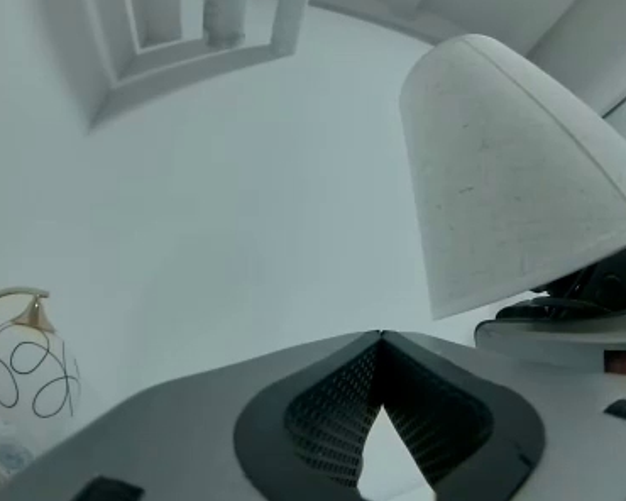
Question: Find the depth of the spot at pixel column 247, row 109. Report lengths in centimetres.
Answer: 68.2 centimetres

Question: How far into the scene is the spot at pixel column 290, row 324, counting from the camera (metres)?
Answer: 0.508 metres

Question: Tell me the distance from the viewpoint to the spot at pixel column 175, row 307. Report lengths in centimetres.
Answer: 48.4 centimetres

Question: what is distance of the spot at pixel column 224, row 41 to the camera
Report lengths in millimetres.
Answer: 745 millimetres

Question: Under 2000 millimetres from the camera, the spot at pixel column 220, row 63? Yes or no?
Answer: yes

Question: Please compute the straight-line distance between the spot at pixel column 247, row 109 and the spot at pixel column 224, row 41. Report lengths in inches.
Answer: 14.3 inches

